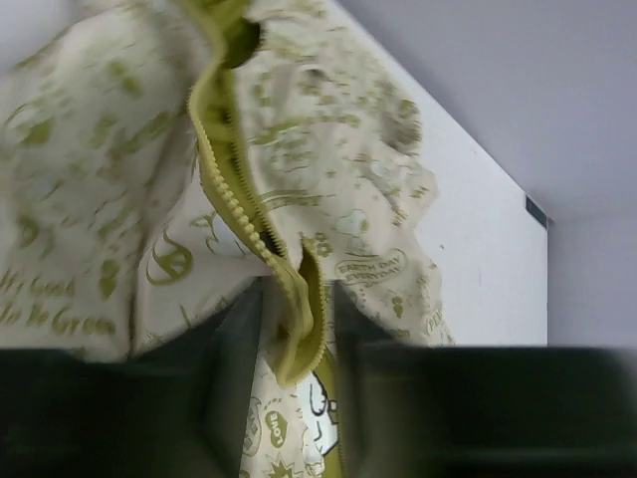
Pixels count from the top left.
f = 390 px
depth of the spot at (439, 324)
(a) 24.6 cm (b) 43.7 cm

(b) 43.7 cm

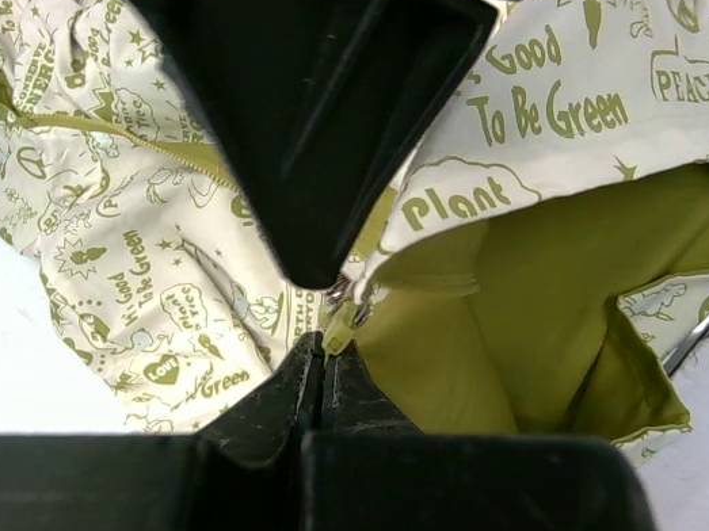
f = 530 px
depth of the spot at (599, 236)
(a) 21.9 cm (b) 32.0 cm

(b) 32.0 cm

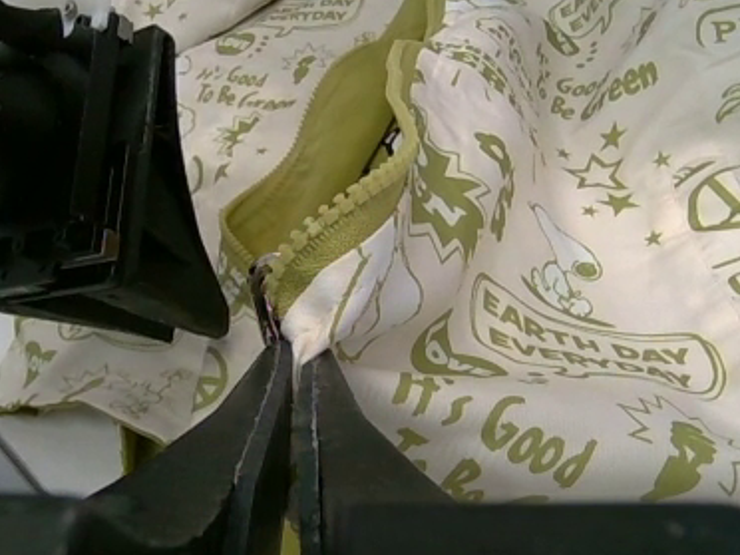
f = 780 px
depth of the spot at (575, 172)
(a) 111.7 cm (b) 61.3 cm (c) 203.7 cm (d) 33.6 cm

(d) 33.6 cm

